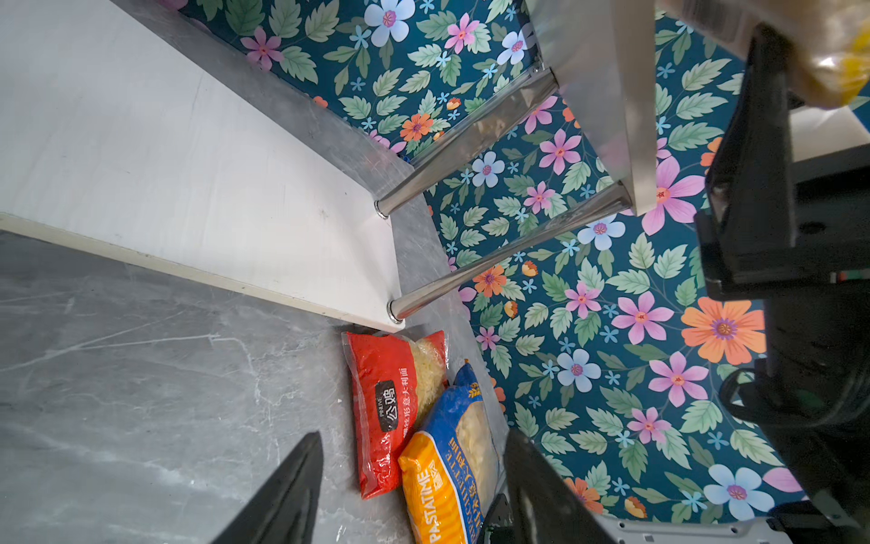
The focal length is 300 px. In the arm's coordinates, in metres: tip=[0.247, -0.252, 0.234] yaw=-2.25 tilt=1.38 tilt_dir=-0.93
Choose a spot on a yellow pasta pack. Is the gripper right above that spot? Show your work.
Yellow pasta pack: pixel (448, 461)
Spot straight below the gripper: (134, 529)
Offset right in the picture ~ 0.262 m
Offset up in the picture ~ 0.079 m
Picture right, in the arm's axes = (cos(yaw), sin(yaw)) = (cos(-2.25), sin(-2.25)) = (-0.628, -0.778)
Picture up, in the arm's axes = (-sin(yaw), cos(yaw)) = (0.778, -0.628)
Move = offset right * picture right + offset up * picture up = 0.262 * (-0.628, -0.778) + 0.079 * (0.778, -0.628) = (-0.103, -0.253) m
New position = tip + move = (0.247, -0.252) + (-0.103, -0.253) = (0.144, -0.505) m
Distance to move = sqrt((-0.103)**2 + (-0.253)**2) = 0.273 m
Lined up (within 0.02 m)? 0.273 >= 0.02, so no
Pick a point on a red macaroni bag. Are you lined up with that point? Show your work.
Red macaroni bag: pixel (397, 367)
Spot straight below the gripper: (134, 529)
Offset right in the picture ~ 0.170 m
Offset up in the picture ~ 0.158 m
Picture right, in the arm's axes = (cos(yaw), sin(yaw)) = (cos(-2.25), sin(-2.25)) = (-0.628, -0.778)
Picture up, in the arm's axes = (-sin(yaw), cos(yaw)) = (0.778, -0.628)
Move = offset right * picture right + offset up * picture up = 0.170 * (-0.628, -0.778) + 0.158 * (0.778, -0.628) = (0.016, -0.231) m
New position = tip + move = (0.247, -0.252) + (0.016, -0.231) = (0.263, -0.483) m
Distance to move = sqrt(0.016**2 + (-0.231)**2) = 0.232 m
Lined up (within 0.02 m)? 0.232 >= 0.02, so no
